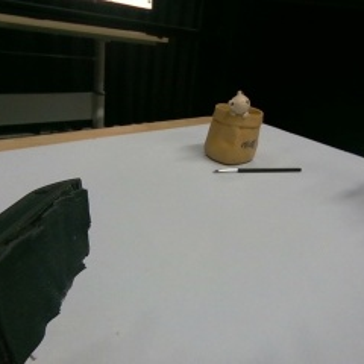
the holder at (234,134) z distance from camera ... 18.7 inches
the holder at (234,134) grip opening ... 2.9 inches
